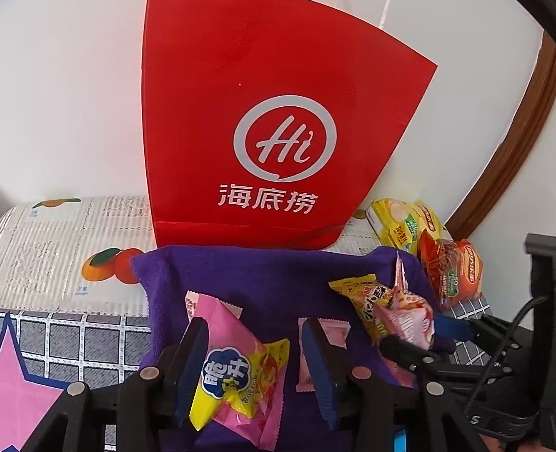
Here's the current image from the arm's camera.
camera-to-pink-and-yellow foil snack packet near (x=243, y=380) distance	14.5 cm.
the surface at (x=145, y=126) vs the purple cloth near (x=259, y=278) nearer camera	The surface at (x=145, y=126).
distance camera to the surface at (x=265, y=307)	25.3 cm.
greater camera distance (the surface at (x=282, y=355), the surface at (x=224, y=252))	The surface at (x=224, y=252).
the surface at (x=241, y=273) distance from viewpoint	25.5 cm.
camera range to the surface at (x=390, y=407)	5.8 cm.
